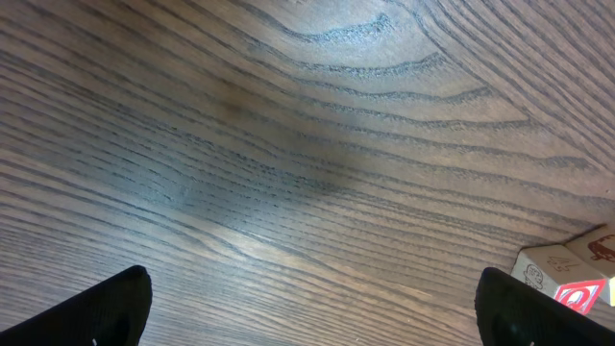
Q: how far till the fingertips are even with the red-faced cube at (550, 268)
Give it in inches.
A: About 2.7 inches, forward only.
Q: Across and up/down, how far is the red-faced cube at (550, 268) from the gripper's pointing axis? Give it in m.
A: It's 0.144 metres to the right and 0.059 metres down in the gripper's frame.
